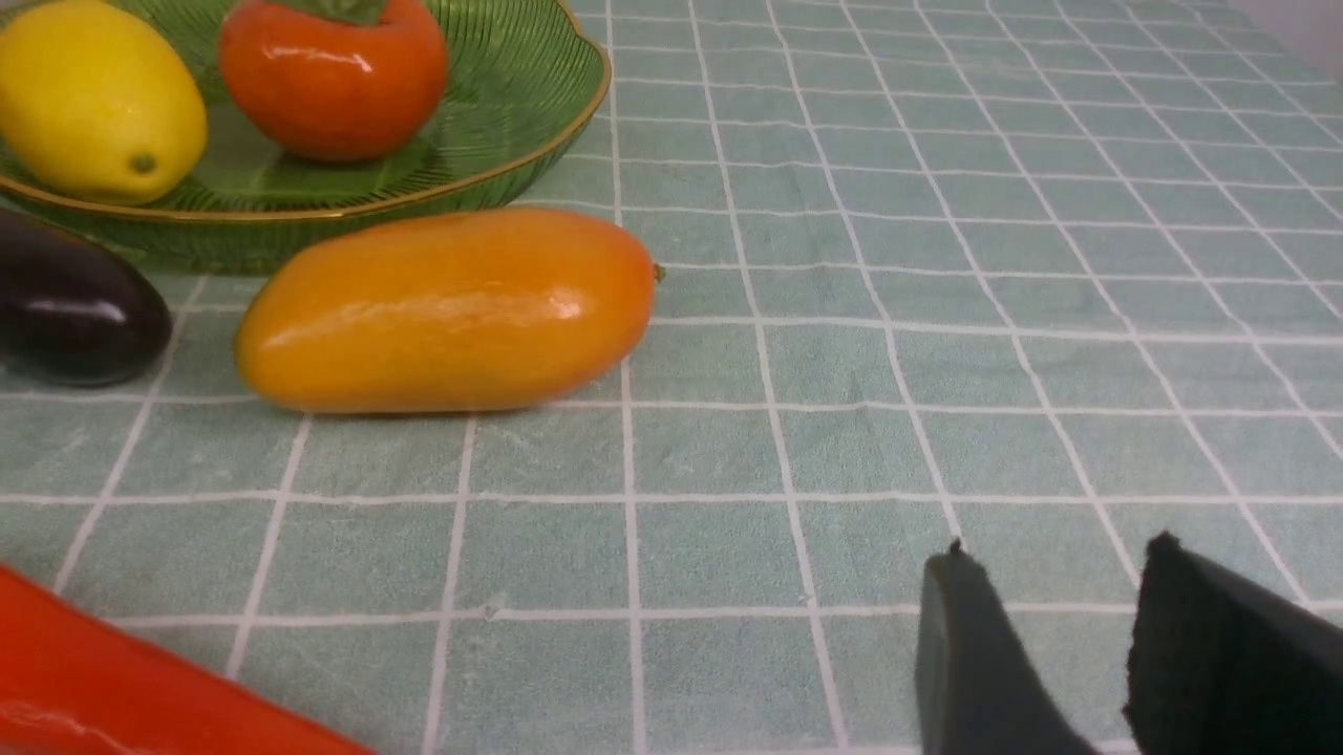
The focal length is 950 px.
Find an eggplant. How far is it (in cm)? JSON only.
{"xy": [86, 321], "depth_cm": 27.1}
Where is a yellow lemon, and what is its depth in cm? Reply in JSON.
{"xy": [100, 95], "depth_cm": 32.0}
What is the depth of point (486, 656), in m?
0.23
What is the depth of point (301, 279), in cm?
26.3
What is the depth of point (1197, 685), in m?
0.09
